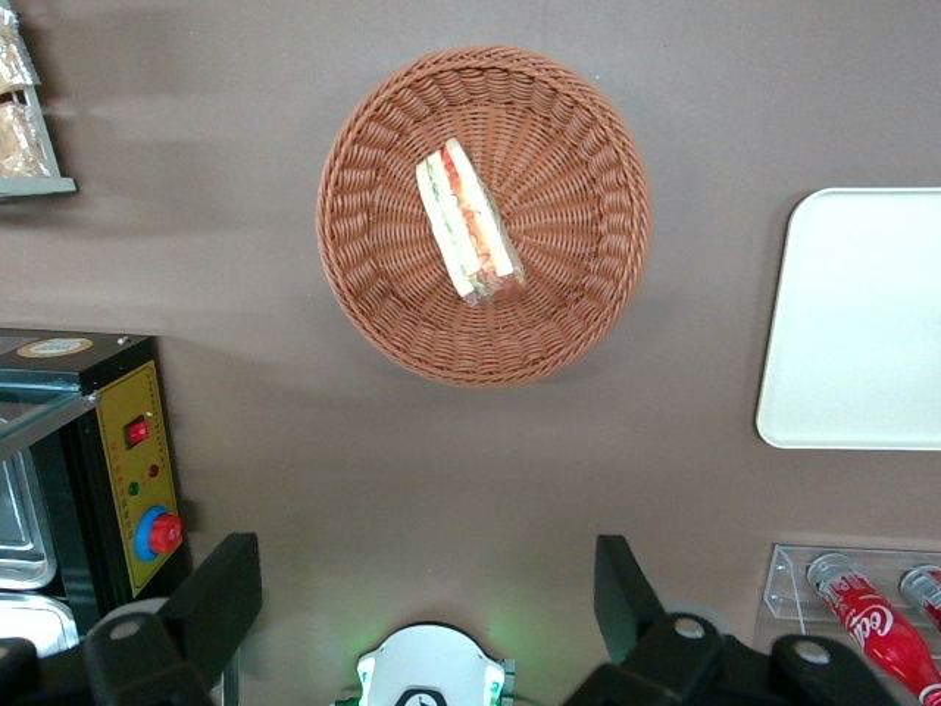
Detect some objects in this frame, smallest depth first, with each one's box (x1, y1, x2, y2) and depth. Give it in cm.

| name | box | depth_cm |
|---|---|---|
| plastic-wrapped bread | [416, 138, 526, 306] | 44.2 |
| gray rack | [0, 0, 76, 199] | 51.7 |
| brown wicker basket | [318, 47, 650, 387] | 52.0 |
| red soda bottle | [807, 553, 941, 706] | 54.2 |
| white tray | [757, 188, 941, 450] | 57.6 |
| clear plastic bin | [754, 544, 941, 706] | 66.9 |

